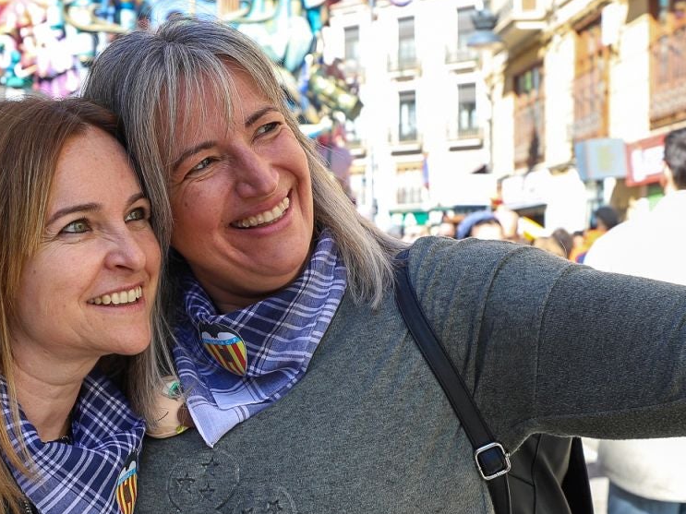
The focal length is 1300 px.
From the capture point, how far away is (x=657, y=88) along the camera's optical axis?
18.9m

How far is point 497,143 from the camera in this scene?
2965cm

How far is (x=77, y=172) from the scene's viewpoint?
190cm

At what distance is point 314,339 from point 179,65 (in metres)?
0.50

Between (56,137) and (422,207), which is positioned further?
(422,207)

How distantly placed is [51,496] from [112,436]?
0.49 ft

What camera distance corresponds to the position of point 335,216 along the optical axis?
82.7 inches

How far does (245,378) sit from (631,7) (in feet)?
62.2

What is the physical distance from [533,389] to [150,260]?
1.99ft

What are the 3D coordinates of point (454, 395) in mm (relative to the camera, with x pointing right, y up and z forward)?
(155, -194, 1831)

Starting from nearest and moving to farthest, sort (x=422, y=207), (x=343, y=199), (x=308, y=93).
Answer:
(x=343, y=199) → (x=308, y=93) → (x=422, y=207)

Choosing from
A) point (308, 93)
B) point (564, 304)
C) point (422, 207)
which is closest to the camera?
point (564, 304)

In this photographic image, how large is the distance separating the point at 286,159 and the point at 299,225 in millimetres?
111

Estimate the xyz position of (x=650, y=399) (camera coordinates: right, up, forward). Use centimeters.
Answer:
(39, -18, 166)

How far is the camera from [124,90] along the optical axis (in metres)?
2.08

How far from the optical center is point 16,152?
1.85m

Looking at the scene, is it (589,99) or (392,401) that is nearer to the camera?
(392,401)

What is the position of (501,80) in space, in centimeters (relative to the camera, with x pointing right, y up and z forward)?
(352, 393, 2927)

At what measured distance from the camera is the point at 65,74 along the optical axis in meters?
22.1

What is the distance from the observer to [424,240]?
202 centimetres

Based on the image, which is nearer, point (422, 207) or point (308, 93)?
point (308, 93)

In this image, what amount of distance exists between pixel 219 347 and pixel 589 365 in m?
0.55

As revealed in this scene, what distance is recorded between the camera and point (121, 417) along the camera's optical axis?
6.37ft
